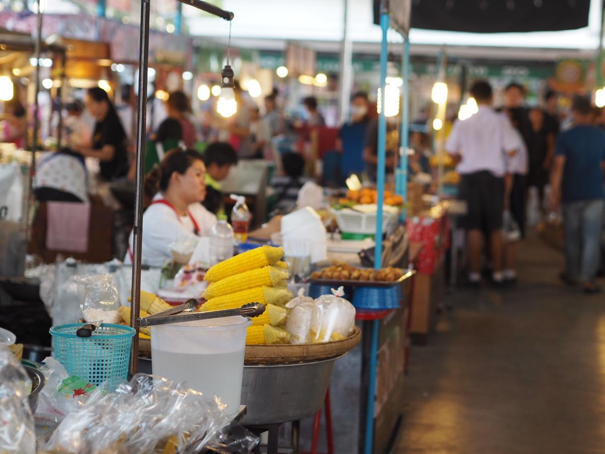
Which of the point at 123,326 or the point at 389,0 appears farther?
the point at 389,0

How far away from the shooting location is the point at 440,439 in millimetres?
4719

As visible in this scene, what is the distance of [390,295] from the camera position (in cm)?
367

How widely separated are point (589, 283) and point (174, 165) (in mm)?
6353

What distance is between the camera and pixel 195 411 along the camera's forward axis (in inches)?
75.7

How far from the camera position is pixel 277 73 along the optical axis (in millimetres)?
19938

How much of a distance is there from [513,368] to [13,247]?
378cm

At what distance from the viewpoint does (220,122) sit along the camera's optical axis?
42.1ft

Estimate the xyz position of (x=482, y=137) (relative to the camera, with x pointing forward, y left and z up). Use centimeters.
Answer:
(911, -203, 100)

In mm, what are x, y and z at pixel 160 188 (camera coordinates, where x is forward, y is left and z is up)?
(4707, 827, 225)

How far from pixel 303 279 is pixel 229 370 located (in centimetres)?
137

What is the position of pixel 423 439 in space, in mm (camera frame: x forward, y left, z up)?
(4711, -707, -1239)

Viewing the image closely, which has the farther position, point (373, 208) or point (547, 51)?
point (547, 51)

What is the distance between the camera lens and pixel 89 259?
7160mm

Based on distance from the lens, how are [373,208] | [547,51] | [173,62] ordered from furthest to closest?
[547,51] → [173,62] → [373,208]

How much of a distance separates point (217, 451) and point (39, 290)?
315 cm

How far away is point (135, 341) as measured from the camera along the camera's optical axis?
233 centimetres

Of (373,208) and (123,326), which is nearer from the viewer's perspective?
(123,326)

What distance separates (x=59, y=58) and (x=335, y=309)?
7.56 meters

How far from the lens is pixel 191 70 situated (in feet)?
44.1

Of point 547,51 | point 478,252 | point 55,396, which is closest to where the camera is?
point 55,396

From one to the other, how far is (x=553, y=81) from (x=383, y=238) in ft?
49.2

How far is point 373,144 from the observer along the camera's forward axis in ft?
31.3
